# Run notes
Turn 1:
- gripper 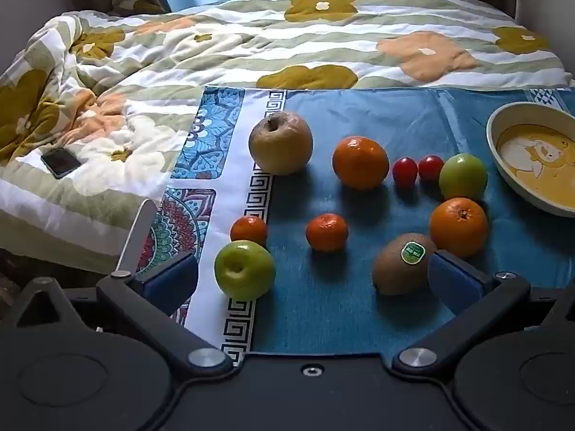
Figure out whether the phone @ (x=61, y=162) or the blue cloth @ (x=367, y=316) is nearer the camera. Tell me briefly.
Closer: the blue cloth
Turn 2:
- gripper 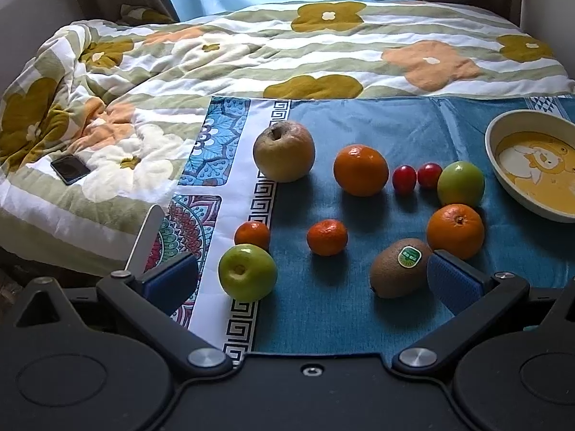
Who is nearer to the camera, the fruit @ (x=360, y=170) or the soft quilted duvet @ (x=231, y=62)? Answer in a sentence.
The fruit is nearer.
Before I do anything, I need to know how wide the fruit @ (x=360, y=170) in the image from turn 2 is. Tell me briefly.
Looks like 62 mm.
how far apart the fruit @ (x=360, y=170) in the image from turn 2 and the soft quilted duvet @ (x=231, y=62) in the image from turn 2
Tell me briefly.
Estimated: 848 mm.
